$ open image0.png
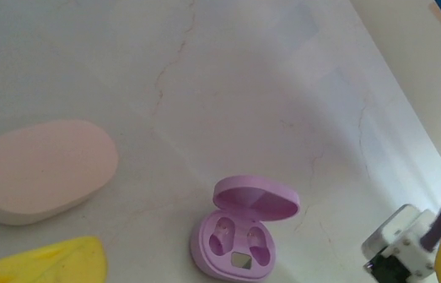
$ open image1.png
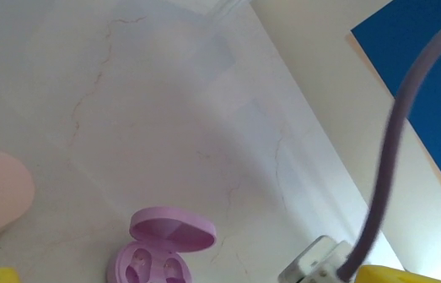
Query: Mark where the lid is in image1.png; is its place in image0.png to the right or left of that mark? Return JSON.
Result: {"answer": "right"}
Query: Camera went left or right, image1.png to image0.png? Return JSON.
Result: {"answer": "left"}
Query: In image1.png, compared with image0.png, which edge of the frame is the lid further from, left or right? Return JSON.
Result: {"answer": "right"}
